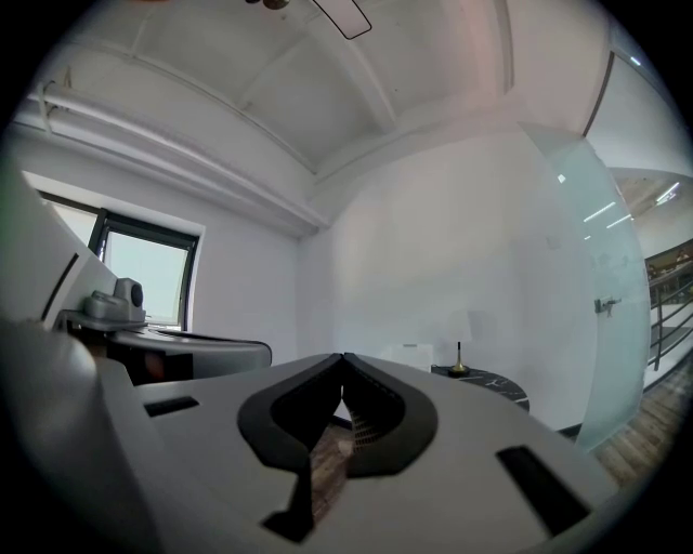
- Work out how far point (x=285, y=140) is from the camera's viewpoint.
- 1.85 m.
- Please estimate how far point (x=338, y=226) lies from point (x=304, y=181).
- 1.10 m.
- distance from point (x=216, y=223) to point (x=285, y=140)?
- 1.59 m.
